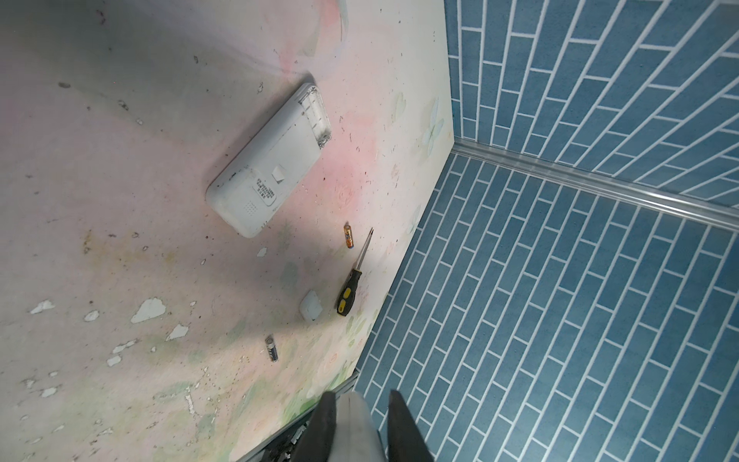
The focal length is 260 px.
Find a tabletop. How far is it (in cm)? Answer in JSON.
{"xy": [119, 159], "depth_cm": 14.5}
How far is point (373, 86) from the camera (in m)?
0.32
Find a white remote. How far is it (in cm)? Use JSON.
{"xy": [272, 164], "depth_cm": 21.4}
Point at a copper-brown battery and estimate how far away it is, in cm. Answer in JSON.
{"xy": [348, 236], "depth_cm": 40.2}
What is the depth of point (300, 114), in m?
0.22
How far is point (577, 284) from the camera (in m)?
0.64
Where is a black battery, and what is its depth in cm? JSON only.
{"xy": [272, 347], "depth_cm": 33.6}
